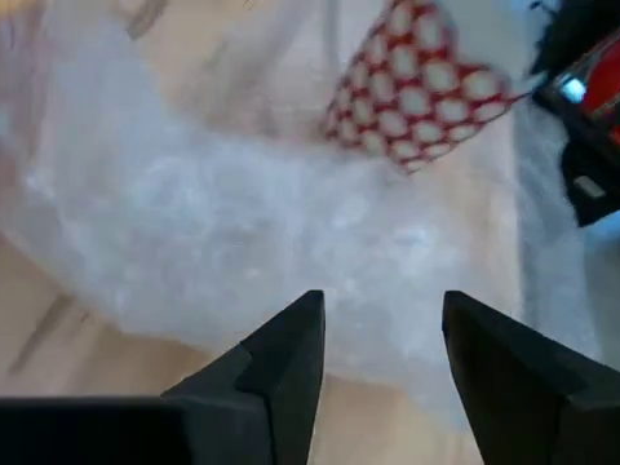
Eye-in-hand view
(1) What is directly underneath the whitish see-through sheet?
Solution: A light wooden-looking surface
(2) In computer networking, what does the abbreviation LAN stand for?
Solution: Local area network
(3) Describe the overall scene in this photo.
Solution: A black two-fingered gripper reaches in from the bottom of a blurry view. Beyond it, a crumpled, translucent whitish sheet is spread over a light wood-coloured surface. A red-and-white patterned item sits near the top, and a partly visible black and red object is at the right edge.
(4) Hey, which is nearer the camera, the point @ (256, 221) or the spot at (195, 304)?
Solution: spot at (195, 304)
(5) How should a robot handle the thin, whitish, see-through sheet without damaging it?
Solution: Pinch it gently by an edge and lift slowly so it doesn't tear or snag.
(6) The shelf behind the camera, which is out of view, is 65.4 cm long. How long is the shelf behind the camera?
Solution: The shelf behind the camera is 65.4 cm long.
